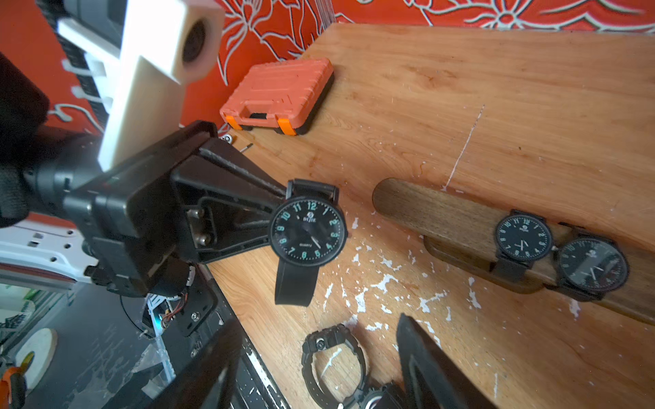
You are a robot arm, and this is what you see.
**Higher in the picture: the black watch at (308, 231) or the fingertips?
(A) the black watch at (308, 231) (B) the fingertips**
A

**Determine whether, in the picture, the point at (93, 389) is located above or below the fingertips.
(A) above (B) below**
B

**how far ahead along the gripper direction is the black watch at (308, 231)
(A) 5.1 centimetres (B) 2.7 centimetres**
B

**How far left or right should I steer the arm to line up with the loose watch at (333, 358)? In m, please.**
Right by 0.015 metres.

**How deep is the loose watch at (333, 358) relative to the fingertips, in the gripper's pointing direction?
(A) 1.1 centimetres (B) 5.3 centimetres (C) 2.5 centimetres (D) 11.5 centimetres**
D

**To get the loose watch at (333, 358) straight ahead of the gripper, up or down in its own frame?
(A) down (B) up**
A

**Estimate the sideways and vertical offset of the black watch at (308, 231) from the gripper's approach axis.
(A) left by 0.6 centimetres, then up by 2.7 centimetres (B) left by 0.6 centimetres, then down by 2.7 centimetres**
A

